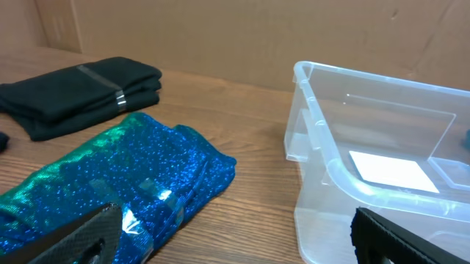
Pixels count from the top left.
Measured sideways from the fingers, the position of the cloth at pixel (66, 100) is 25.2 centimeters left.
To center on the sparkly garment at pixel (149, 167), the arm must translate left.
Relative to my fingers, the container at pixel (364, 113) is on my right.
Measured along the approach axis, the fingertips are short of the container by 31.2 centimeters.
In the pointing direction, the distance still to close between the jaws and the cloth at pixel (66, 100) is 26.4 centimeters.
